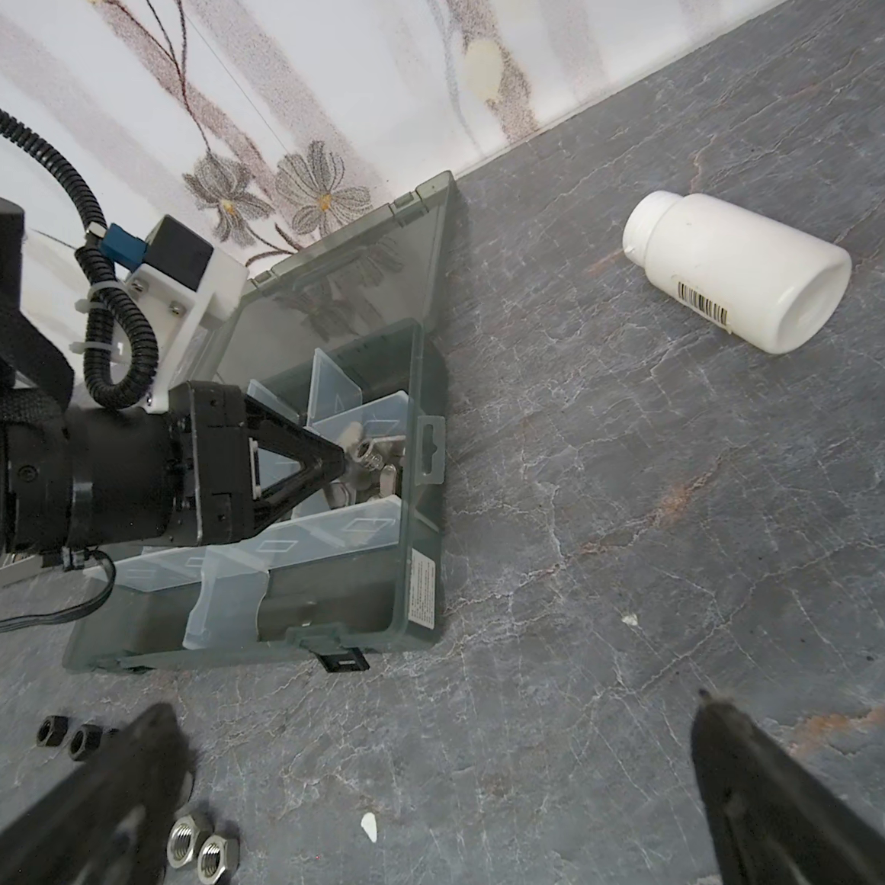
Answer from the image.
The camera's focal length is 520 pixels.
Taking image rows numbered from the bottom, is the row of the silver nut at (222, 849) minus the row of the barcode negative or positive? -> Negative.
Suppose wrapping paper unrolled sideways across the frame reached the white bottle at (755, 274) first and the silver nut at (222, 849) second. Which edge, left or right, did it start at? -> Right.
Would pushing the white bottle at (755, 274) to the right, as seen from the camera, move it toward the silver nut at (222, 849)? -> No.
